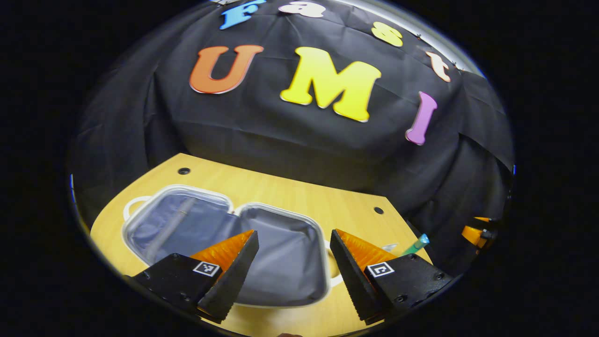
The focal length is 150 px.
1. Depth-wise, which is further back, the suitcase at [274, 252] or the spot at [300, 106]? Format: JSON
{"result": "spot at [300, 106]"}
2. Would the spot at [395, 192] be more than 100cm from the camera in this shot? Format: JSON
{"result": false}
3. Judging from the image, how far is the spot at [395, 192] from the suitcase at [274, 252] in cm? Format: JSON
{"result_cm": 70.6}
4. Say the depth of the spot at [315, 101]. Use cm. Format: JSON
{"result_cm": 47.9}
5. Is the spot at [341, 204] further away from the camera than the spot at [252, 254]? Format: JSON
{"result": true}
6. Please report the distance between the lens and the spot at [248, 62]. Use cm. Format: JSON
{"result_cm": 39.1}
